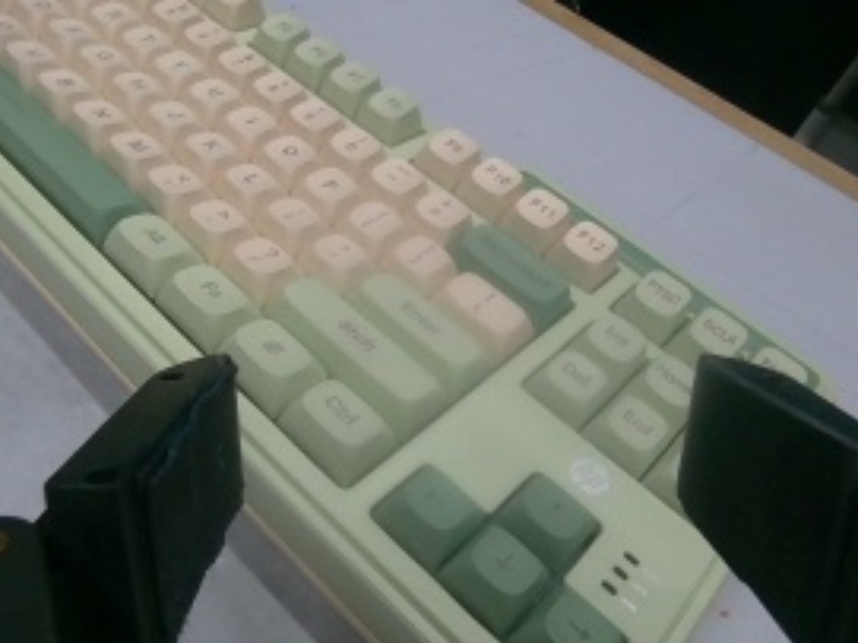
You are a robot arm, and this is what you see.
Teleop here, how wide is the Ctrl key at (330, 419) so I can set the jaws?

Approximately 2.1cm

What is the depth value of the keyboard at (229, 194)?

Approximately 19.9cm

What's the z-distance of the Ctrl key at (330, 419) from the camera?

Approximately 15.4cm

